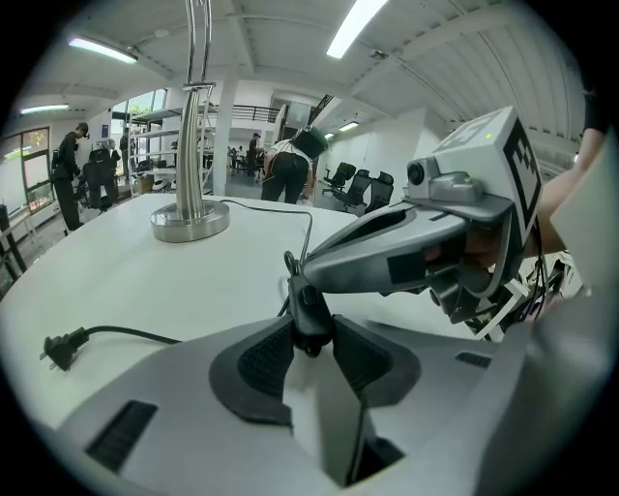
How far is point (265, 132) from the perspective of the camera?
3.300 metres

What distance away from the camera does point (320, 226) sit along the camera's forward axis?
1.161ft

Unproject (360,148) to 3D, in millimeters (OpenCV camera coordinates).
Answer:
(1433, -2834, 3674)

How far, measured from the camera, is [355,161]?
3.893 meters

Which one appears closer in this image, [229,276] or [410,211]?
[410,211]

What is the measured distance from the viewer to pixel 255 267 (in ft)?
0.589

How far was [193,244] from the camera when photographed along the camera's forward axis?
18.8cm

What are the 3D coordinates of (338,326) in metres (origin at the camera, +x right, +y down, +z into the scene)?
(0.019, 0.056, 0.092)

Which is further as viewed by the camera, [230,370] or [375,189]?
[375,189]

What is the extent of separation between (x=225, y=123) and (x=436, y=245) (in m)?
3.424

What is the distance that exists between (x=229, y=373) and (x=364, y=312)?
0.483ft

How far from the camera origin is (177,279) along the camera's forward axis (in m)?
0.129

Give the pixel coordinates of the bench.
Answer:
(145, 282)

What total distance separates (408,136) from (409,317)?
11.966 feet

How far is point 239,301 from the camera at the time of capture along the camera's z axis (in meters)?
0.131

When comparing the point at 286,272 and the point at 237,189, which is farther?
the point at 237,189

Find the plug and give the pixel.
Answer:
(60, 348)

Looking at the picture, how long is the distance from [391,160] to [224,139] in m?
3.462

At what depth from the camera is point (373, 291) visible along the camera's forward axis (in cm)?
7.9
